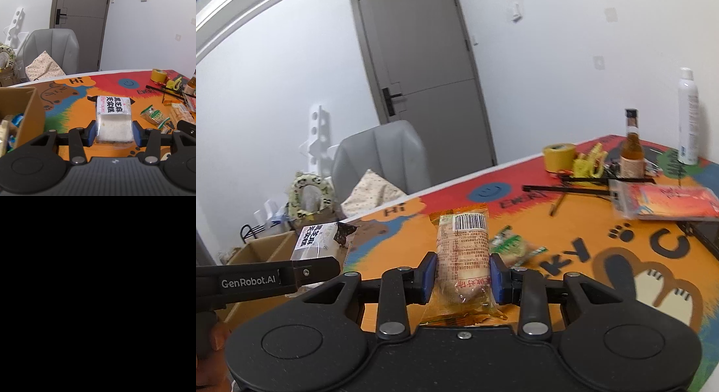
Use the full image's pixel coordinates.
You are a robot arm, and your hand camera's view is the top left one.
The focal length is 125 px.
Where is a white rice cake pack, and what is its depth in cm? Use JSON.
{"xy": [113, 116], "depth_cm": 14.6}
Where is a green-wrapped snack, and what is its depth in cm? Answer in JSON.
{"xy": [155, 116], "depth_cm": 34.7}
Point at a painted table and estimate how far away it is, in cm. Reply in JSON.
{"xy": [76, 102], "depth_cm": 37.6}
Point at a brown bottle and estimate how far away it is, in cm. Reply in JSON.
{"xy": [192, 84], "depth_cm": 51.4}
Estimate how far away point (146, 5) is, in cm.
102.8
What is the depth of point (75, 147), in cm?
7.2
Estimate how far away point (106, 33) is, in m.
1.836
